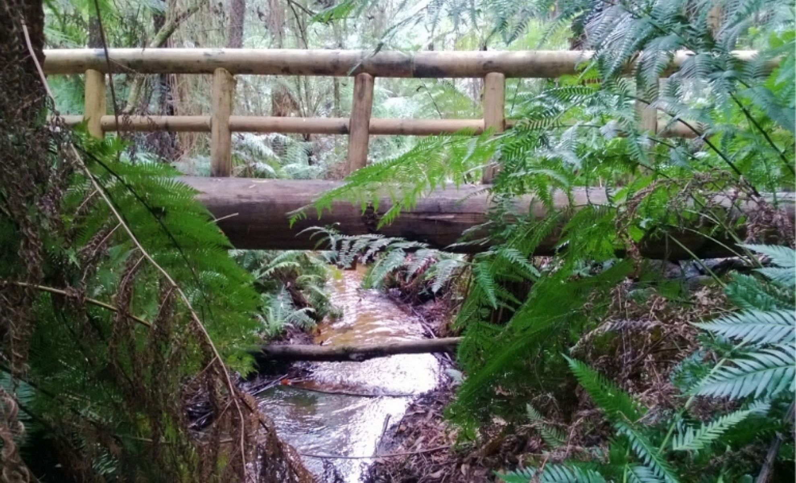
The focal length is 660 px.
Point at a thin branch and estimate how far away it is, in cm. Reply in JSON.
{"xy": [162, 271], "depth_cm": 195.3}
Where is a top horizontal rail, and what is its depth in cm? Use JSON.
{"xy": [321, 63], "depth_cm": 416.2}
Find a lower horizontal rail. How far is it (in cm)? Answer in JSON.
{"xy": [306, 125], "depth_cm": 452.4}
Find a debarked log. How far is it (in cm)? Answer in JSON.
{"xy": [354, 350], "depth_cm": 415.6}
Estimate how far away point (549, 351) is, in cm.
247.8
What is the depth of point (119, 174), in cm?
216.8
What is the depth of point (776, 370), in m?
1.533
